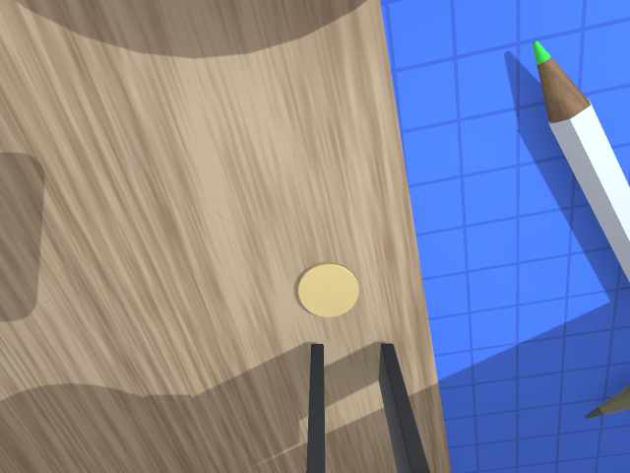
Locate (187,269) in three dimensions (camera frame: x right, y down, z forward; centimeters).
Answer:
(-4.1, 1.1, 11.7)

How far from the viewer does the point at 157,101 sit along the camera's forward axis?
98 millimetres

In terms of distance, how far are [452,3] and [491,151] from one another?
39 mm

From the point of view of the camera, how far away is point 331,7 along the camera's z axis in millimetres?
89

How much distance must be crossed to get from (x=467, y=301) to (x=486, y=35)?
0.078 metres

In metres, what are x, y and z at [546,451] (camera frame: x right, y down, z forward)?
(0.094, 0.087, 0.145)

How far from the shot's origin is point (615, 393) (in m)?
0.134

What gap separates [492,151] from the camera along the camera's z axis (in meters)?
0.102

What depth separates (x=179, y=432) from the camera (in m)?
0.144

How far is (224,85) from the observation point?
3.78 inches

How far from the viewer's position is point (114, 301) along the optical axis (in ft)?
0.399

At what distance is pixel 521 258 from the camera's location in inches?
4.49

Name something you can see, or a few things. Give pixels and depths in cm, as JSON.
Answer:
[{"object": "coin", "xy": [328, 290], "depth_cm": 11.6}, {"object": "pencil", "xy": [587, 153], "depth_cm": 9.2}]
